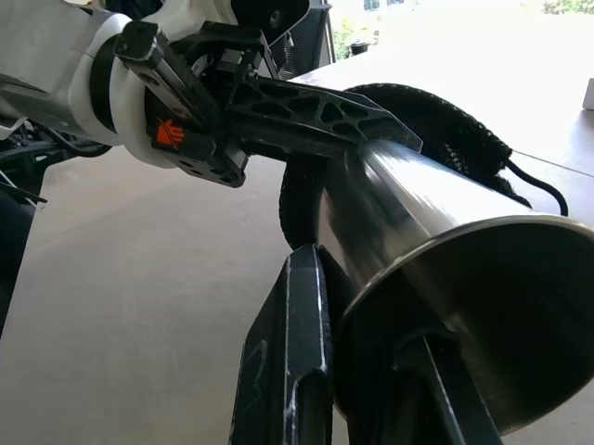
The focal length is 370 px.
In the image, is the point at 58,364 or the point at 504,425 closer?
the point at 504,425

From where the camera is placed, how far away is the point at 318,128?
0.11 m

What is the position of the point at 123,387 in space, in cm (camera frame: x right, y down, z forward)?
(-8.8, 8.5, 18.7)

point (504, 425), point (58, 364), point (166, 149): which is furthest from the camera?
point (58, 364)

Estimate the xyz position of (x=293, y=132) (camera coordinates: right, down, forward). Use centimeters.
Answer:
(0.0, -2.9, 11.9)

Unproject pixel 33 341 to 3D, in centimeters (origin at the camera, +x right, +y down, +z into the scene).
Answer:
(-16.5, 7.6, 23.1)

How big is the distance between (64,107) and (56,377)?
0.499 ft

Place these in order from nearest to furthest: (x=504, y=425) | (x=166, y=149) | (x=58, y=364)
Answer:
(x=504, y=425)
(x=166, y=149)
(x=58, y=364)

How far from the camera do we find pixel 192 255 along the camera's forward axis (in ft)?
0.86

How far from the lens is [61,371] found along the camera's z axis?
205 mm

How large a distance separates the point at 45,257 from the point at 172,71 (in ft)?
0.94

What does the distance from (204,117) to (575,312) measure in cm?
11.1

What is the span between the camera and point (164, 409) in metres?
0.17

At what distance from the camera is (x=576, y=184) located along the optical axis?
0.766 feet

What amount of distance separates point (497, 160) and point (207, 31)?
123 millimetres

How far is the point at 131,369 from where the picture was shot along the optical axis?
0.639 feet

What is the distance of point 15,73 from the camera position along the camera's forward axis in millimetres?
138

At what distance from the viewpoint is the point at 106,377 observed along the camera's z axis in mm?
194

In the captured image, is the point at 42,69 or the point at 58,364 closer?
the point at 42,69

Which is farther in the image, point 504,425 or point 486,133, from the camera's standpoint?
point 486,133

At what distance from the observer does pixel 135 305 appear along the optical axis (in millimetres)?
236

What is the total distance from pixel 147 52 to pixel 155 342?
0.535ft

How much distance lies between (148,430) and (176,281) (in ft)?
0.32
